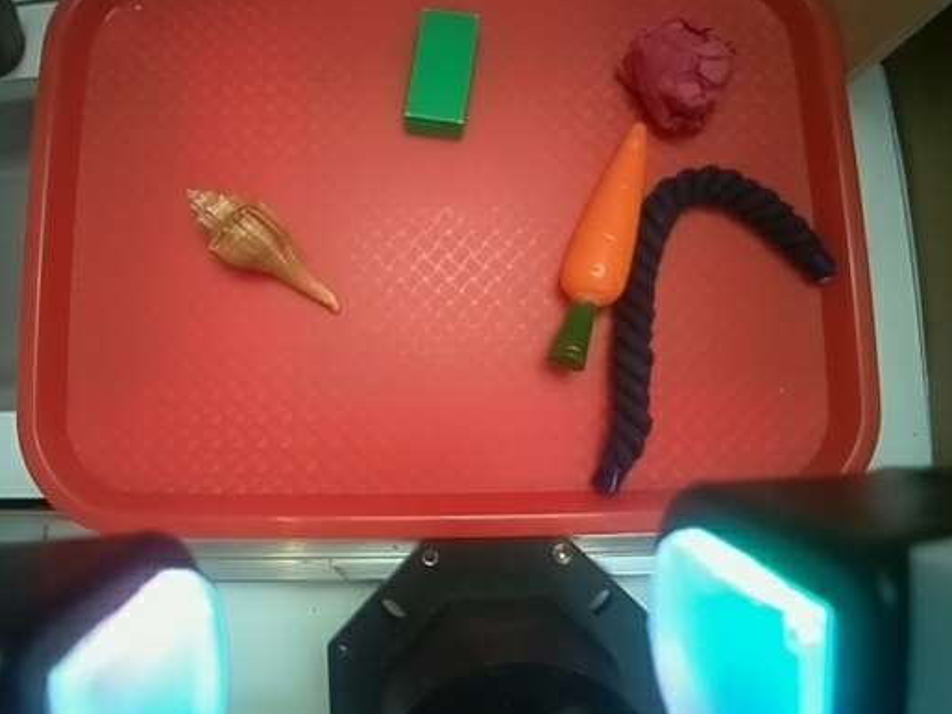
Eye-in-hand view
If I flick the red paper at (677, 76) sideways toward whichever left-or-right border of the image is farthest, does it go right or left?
left
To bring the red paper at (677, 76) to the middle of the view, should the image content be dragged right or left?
left
